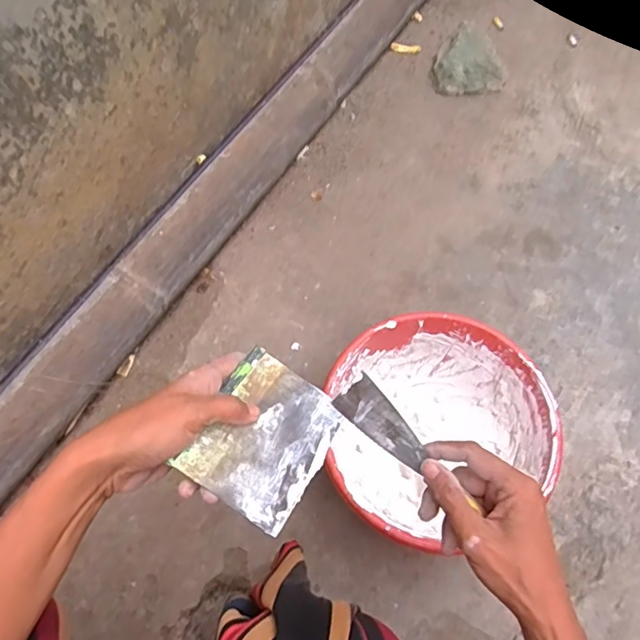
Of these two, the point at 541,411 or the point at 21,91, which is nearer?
the point at 21,91

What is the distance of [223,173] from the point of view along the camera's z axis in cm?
73.7

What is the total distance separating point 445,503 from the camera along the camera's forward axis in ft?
1.190

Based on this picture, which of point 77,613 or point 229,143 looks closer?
point 77,613

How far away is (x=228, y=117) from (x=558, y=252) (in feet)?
1.717

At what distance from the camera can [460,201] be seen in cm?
81.2

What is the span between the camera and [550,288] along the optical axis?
75.1cm

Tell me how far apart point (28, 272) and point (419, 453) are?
0.459 meters

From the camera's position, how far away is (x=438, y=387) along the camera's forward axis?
2.273 feet

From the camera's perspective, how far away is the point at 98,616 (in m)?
0.593

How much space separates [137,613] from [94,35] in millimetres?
607

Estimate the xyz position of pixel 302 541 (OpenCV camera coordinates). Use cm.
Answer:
(-2.1, 26.2, 62.2)

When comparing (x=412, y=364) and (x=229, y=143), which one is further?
(x=229, y=143)

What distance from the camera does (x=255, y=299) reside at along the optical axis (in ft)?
2.437

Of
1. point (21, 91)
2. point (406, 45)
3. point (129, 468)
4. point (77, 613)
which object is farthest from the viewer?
point (406, 45)

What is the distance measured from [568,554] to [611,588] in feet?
0.177

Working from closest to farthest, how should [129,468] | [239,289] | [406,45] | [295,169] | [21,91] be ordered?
1. [129,468]
2. [21,91]
3. [239,289]
4. [295,169]
5. [406,45]

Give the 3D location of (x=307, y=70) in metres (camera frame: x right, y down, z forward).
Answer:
(-0.019, -0.386, 0.813)

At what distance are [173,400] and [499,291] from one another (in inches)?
21.69

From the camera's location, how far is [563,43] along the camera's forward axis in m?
0.959

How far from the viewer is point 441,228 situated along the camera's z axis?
794 mm

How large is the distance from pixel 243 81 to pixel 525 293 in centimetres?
50.2

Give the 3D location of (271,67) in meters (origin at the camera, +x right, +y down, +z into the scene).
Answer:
(-0.072, -0.378, 0.788)
